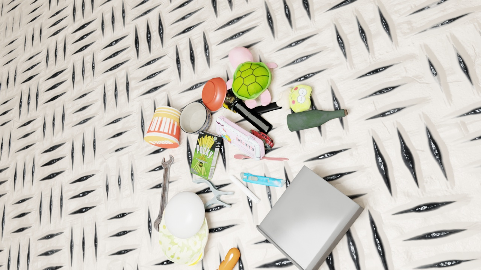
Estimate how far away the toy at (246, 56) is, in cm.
114.5
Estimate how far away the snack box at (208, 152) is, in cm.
116.0
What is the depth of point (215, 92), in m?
1.186
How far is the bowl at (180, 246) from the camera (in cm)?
111.6
